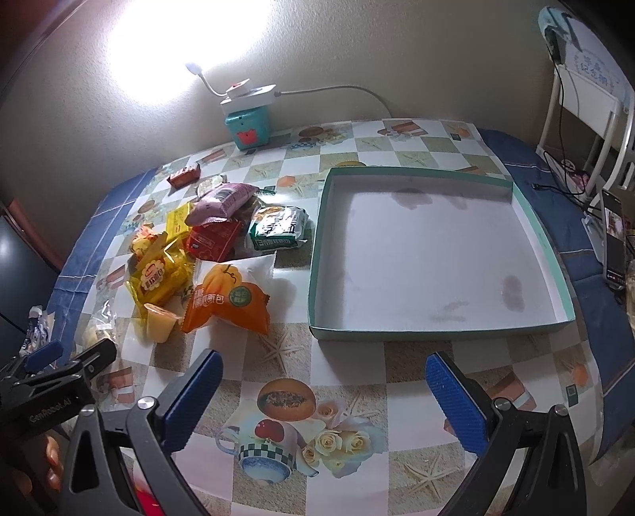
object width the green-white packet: 0.067 m
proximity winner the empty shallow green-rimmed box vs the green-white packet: the empty shallow green-rimmed box
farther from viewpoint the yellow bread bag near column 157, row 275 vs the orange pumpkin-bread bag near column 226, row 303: the yellow bread bag
